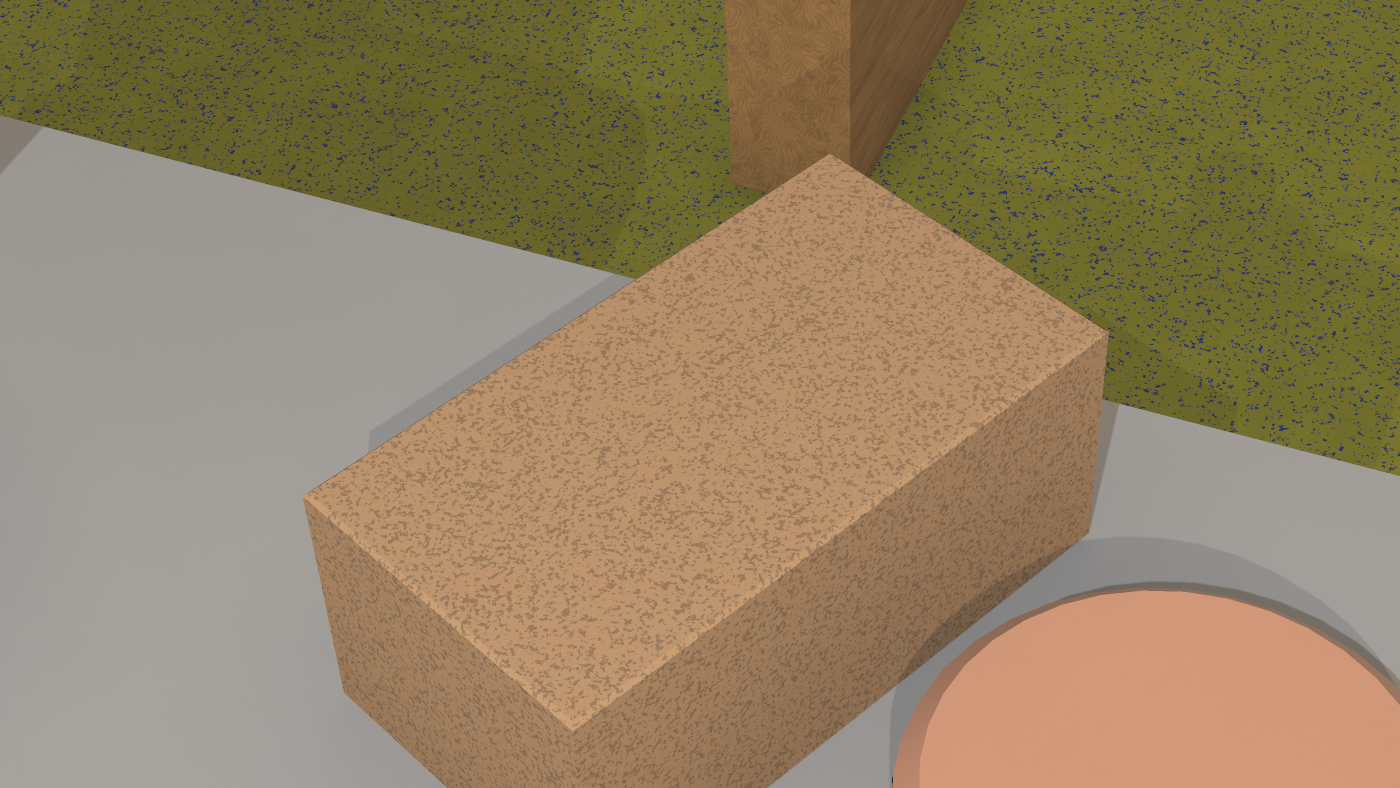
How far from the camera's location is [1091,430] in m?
0.460

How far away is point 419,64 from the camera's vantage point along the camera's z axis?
196.8cm

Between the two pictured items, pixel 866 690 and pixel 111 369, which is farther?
pixel 111 369

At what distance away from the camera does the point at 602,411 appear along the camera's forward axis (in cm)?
43.6

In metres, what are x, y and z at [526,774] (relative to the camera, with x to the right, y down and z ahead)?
(-0.027, 0.059, 0.415)

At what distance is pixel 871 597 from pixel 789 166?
55.14 inches

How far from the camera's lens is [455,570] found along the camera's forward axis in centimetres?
41.3

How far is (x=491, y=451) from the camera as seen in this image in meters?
0.430

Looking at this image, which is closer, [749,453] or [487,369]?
[749,453]

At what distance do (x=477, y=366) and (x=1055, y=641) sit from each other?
0.146m

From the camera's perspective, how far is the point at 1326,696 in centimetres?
41.1

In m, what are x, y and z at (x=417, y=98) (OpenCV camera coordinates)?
(-0.205, -0.214, 1.940)

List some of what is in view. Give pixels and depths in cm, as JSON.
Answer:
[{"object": "box", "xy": [715, 503], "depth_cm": 42.1}]

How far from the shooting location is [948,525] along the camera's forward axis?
0.441 meters

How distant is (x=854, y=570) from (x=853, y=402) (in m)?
0.028

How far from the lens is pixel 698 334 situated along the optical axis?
1.469 ft

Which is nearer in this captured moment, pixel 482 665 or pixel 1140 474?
pixel 482 665

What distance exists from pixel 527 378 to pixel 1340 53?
1.594 meters
